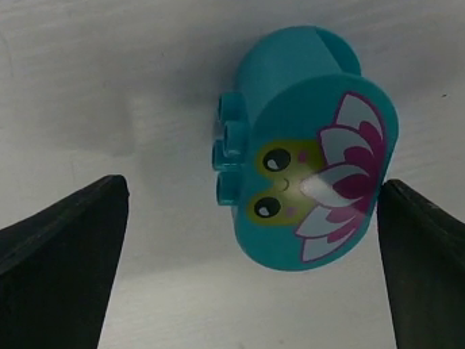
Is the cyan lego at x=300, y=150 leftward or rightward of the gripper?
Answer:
right
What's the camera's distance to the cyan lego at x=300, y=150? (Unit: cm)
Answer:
12.7
